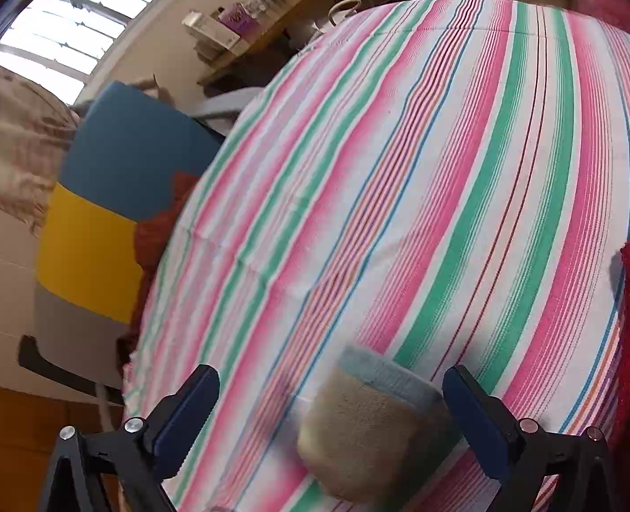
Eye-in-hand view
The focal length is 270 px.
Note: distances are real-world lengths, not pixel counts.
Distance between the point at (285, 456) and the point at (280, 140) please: 305 mm.
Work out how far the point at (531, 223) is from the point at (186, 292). 352 mm.
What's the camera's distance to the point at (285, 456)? 160 mm.
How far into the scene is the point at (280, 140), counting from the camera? 291 mm.
